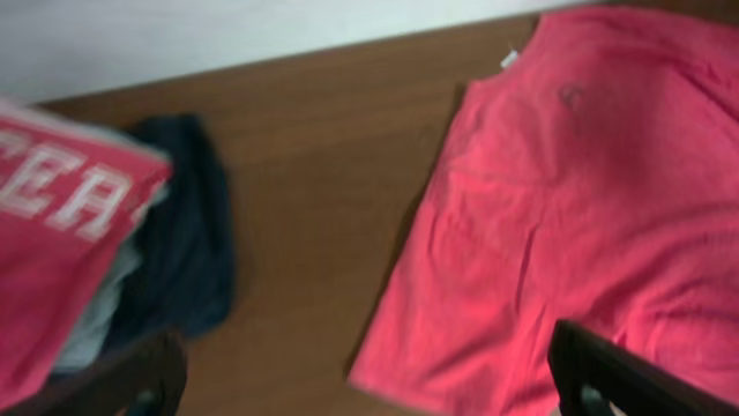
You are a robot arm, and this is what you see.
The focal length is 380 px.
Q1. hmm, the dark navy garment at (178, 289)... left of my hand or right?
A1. My answer: left.

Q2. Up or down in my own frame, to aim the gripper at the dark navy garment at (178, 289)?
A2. It's down in the gripper's frame.

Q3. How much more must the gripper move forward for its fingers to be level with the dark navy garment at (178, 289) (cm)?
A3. It's 19.7 cm.

